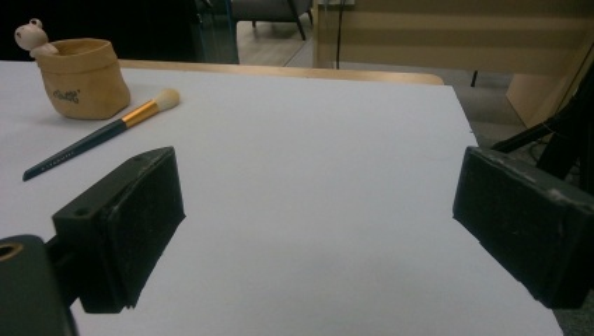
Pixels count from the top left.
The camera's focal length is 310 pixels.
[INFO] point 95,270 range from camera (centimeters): 6.2
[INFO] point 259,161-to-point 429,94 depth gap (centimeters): 10.2
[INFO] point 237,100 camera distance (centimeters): 39.4
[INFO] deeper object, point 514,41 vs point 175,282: point 514,41
